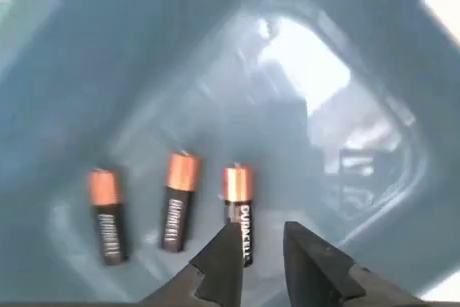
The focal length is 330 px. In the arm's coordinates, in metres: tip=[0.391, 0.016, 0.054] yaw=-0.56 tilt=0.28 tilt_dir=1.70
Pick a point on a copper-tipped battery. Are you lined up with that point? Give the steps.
Copper-tipped battery: at (237, 175)
Where the gripper would land: (270, 204)
Offset right in the image ~ -0.016 m
Offset up in the image ~ 0.016 m
Image right, in the arm's axes = (cos(yaw), sin(yaw)) = (cos(-0.56), sin(-0.56)) = (0.847, -0.531)
Image up, in the arm's axes = (-sin(yaw), cos(yaw)) = (0.531, 0.847)
Move = offset right * image right + offset up * image up = -0.016 * (0.847, -0.531) + 0.016 * (0.531, 0.847) = (-0.005, 0.022) m
Goal = tip + move = (0.391, 0.016) + (-0.005, 0.022) = (0.386, 0.038) m
Distance to move = sqrt((-0.005)**2 + 0.022**2) = 0.023 m
Lined up (within 0.02 m)? 0.023 >= 0.02, so no
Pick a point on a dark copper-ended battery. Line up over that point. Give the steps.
Dark copper-ended battery: at (103, 179)
Where the gripper would land: (270, 204)
Offset right in the image ~ -0.082 m
Offset up in the image ~ 0.012 m
Image right, in the arm's axes = (cos(yaw), sin(yaw)) = (cos(-0.56), sin(-0.56)) = (0.847, -0.531)
Image up, in the arm's axes = (-sin(yaw), cos(yaw)) = (0.531, 0.847)
Move = offset right * image right + offset up * image up = -0.082 * (0.847, -0.531) + 0.012 * (0.531, 0.847) = (-0.063, 0.054) m
Goal = tip + move = (0.391, 0.016) + (-0.063, 0.054) = (0.328, 0.070) m
Distance to move = sqrt((-0.063)**2 + 0.054**2) = 0.083 m
Lined up before the move (within 0.02 m)? 0.083 >= 0.02, so no
